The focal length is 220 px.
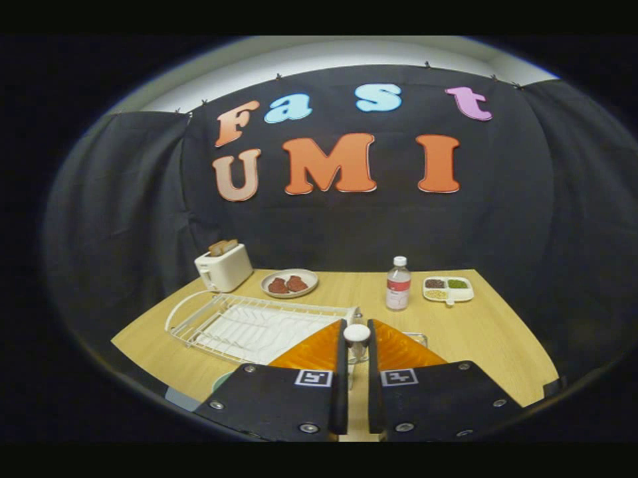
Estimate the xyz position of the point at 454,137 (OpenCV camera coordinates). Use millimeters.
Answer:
(440, -406, 556)

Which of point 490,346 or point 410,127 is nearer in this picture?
point 490,346

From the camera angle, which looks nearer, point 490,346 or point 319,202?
point 490,346

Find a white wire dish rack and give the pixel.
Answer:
(238, 325)

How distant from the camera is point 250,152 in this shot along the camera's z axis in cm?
79.3

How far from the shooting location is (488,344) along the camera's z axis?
315 millimetres

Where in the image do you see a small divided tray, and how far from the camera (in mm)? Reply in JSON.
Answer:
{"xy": [447, 290], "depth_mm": 547}

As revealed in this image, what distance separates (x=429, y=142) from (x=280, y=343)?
2.630 ft

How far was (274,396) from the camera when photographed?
0.191ft

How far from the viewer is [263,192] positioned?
831 mm

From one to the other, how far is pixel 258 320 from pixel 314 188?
527 mm

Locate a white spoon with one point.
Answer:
(357, 332)

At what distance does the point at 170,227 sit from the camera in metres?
0.941

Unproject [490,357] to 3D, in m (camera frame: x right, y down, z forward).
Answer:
(0.343, 0.284, 0.279)

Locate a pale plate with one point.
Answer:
(220,380)

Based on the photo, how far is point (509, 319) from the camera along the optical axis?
36.3 centimetres

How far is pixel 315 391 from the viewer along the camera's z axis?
0.203ft

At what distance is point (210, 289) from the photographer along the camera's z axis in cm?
68.7

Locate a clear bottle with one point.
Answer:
[397, 284]

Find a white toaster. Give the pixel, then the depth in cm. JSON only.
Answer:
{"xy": [223, 267], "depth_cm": 66.9}

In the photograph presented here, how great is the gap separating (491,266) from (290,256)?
0.804 m

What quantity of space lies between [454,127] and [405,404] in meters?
0.827

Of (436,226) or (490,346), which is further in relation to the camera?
(436,226)
